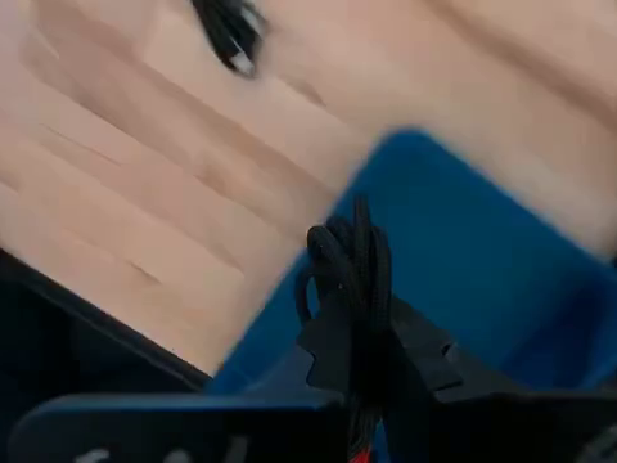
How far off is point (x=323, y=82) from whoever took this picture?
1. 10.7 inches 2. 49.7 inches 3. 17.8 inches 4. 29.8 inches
1.
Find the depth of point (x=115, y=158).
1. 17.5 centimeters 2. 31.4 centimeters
2.
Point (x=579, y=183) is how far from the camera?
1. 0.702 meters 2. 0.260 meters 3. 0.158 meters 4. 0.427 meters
2.
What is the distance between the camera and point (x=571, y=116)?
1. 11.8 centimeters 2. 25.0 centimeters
2.
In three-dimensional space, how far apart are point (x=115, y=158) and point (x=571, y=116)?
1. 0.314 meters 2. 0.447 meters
1.
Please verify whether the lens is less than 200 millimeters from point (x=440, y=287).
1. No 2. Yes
1.
